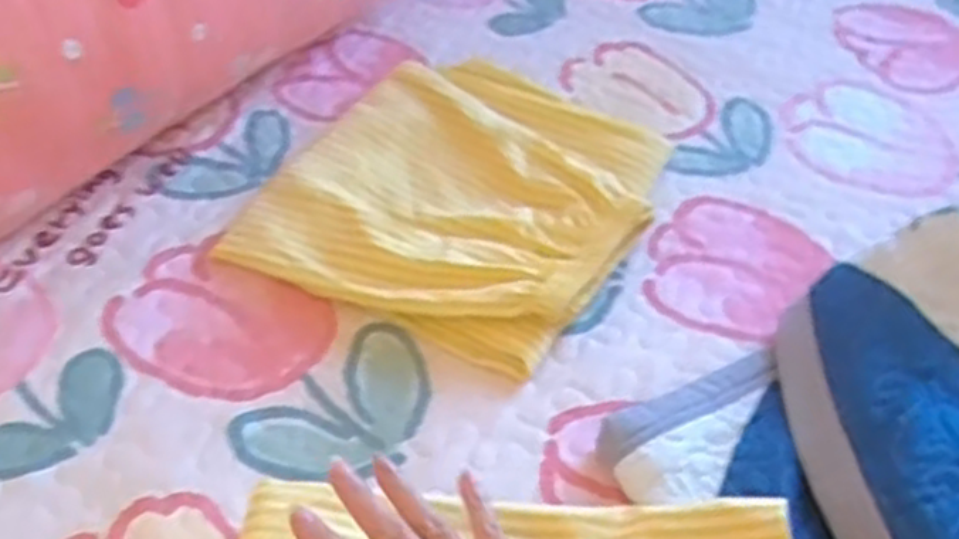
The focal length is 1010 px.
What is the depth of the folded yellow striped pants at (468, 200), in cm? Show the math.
Endpoints: (212, 255), (670, 148)
True size ≈ 36.2 cm
Size in the image = √((670 - 212)² + (255 - 148)²) = 470 px
Distance = focal length · true size / size in the image = 1010 · 36.2 / 470 = 77.8 cm
